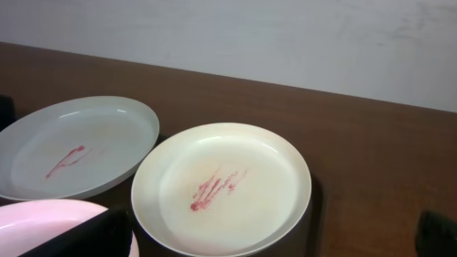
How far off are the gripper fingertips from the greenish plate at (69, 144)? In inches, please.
15

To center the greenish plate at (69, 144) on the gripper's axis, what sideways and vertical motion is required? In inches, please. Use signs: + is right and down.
-10, 5

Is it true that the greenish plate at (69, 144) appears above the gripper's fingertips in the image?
yes

